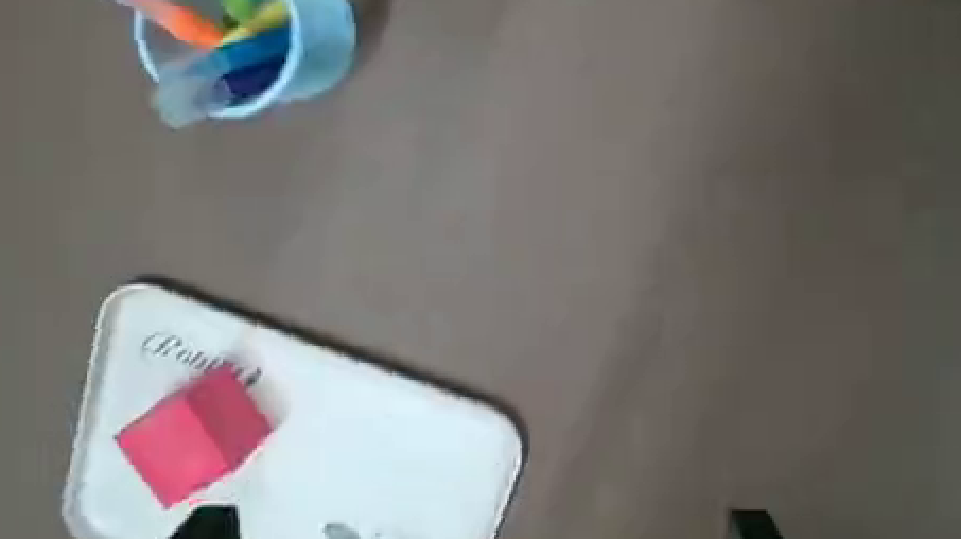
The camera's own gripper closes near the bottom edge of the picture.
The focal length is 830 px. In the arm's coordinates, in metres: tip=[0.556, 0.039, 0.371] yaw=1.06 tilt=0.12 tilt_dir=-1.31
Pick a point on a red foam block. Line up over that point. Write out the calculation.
Red foam block: at (194, 438)
Spot straight below the gripper: (581, 211)
Error right in the image ~ -0.239 m
Error up in the image ~ -0.136 m
Image right, in the arm's axes = (cos(yaw), sin(yaw)) = (cos(1.06), sin(1.06)) = (0.489, 0.872)
Image up, in the arm's axes = (-sin(yaw), cos(yaw)) = (-0.872, 0.489)
Move = error right * image right + error up * image up = -0.239 * (0.489, 0.872) + (-0.136) * (-0.872, 0.489) = (0.002, -0.275) m
New position = tip + move = (0.556, 0.039) + (0.002, -0.275) = (0.558, -0.236) m
Distance to move = sqrt(0.002**2 + (-0.275)**2) = 0.275 m
Already lined up (within 0.02 m)? 0.275 >= 0.02, so no
